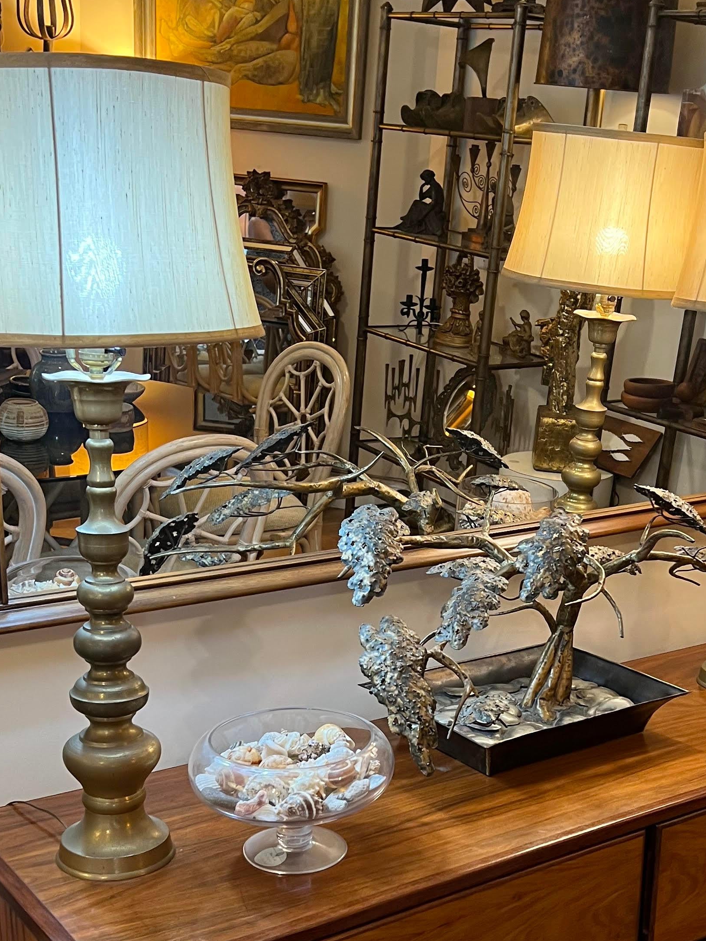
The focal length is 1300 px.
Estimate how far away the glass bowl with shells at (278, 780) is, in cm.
146.1
